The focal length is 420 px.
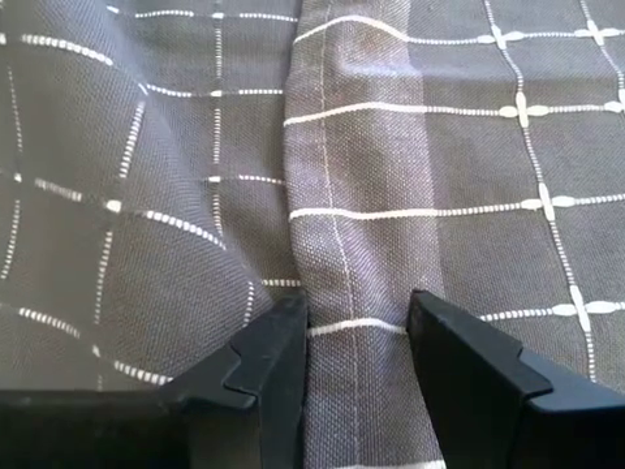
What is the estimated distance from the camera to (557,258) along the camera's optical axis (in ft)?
0.406

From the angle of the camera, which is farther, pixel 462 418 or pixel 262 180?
pixel 262 180

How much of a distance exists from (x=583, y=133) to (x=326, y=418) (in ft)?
0.395

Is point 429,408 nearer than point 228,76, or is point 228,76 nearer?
point 429,408

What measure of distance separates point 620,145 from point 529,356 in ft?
0.346

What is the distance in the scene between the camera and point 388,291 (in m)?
0.117

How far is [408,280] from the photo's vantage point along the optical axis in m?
0.120

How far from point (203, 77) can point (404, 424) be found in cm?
12.3

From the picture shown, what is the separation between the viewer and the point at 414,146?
130 millimetres

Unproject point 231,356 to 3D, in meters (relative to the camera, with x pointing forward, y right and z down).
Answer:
(0.070, -0.014, 0.020)

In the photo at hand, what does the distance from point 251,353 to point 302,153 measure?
7.4 centimetres

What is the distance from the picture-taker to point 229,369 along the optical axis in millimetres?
65

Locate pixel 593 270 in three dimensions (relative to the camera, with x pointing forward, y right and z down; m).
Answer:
(0.123, 0.082, 0.010)

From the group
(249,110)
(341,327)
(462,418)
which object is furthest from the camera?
(249,110)

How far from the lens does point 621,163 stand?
0.135m

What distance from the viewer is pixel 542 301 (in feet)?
0.392

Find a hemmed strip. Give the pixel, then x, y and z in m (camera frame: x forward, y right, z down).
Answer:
(357, 261), at (0.117, 0.012, 0.007)

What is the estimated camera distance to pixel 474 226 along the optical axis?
12.7 centimetres
